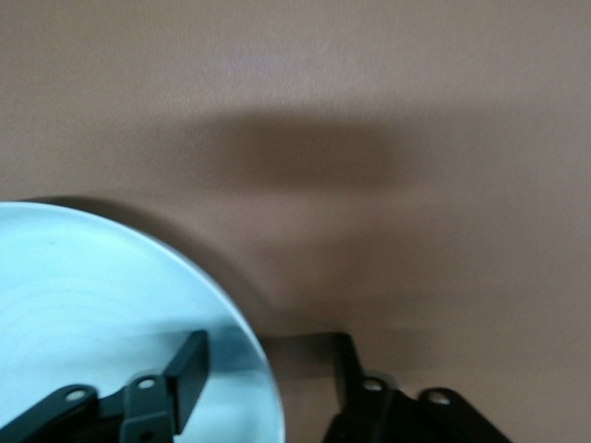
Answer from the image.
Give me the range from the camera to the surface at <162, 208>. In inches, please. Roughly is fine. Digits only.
5

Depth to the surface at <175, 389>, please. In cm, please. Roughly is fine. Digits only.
12

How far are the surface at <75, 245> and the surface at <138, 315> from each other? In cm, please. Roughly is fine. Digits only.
4

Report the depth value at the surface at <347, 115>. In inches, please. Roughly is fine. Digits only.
5

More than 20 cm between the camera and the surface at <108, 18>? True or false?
false

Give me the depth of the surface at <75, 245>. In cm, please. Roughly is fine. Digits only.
14

